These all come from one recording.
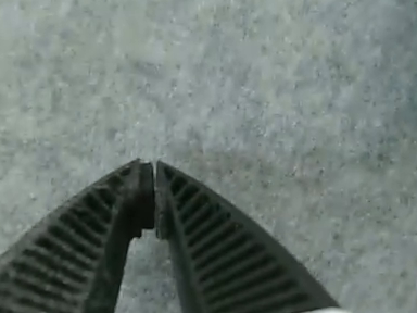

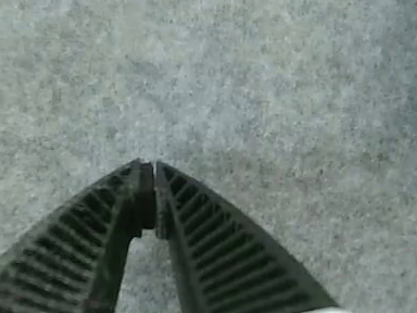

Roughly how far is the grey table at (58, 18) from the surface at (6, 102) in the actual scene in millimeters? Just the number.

27

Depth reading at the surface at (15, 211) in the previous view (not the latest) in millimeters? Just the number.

131

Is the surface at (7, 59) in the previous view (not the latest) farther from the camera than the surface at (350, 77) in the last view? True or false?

False.

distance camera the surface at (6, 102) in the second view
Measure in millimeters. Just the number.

130

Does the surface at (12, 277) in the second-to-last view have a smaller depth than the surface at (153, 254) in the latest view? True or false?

True.

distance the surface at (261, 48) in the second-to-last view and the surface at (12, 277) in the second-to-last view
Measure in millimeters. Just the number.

92

